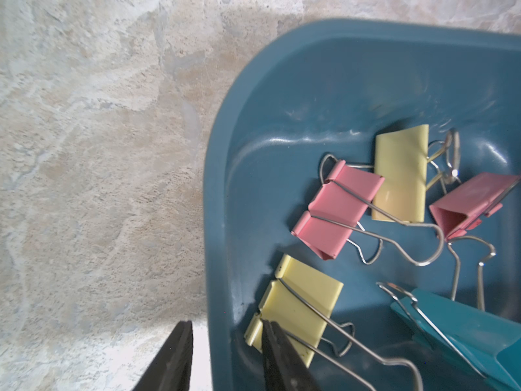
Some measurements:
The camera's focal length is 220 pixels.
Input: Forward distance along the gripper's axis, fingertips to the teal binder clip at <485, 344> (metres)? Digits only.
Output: 0.006
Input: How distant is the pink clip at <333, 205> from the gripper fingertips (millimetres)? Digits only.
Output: 79
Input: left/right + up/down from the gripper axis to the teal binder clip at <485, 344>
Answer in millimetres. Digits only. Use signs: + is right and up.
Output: (130, -25)
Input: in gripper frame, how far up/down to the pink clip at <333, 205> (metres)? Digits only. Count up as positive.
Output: 0.029
